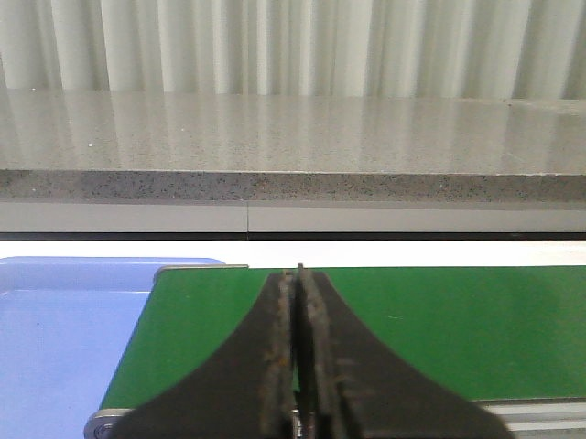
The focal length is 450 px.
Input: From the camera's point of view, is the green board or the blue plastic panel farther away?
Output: Farther: the blue plastic panel
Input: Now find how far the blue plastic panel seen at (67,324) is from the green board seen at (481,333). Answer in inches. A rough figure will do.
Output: My estimate is 14 inches.
